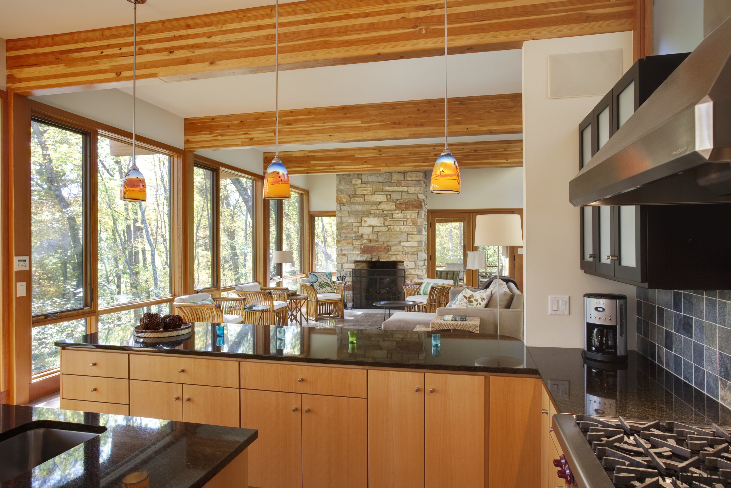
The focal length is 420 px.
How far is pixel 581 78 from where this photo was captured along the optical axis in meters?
2.54

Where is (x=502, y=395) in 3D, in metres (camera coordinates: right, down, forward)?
(0.67, 0.74, 2.09)

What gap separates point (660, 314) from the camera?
2.14 meters

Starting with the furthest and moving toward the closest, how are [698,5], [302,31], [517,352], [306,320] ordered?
1. [306,320]
2. [302,31]
3. [517,352]
4. [698,5]

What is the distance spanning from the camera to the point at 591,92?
2.54 metres

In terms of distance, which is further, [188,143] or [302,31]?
[188,143]

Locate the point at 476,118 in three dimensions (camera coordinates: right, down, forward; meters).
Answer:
(1.37, -1.54, 5.23)

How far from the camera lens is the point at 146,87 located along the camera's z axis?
15.8 feet

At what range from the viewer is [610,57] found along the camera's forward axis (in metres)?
2.52

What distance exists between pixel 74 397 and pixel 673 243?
3.39m

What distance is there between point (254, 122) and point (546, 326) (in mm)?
4758

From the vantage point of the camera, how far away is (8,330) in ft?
12.3

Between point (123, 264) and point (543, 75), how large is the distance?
493 cm

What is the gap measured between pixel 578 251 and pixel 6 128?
15.5 feet

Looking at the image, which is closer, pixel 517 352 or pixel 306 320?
pixel 517 352

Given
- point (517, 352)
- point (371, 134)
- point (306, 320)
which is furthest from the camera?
point (306, 320)

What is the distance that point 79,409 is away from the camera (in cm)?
269

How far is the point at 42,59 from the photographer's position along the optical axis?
3576mm

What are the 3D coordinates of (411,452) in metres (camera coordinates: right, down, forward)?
(0.23, 1.06, 2.17)

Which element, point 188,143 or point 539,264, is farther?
point 188,143

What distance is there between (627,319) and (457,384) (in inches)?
41.3

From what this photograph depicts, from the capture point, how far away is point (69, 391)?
2.72 meters

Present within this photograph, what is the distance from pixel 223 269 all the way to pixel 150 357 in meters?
4.74
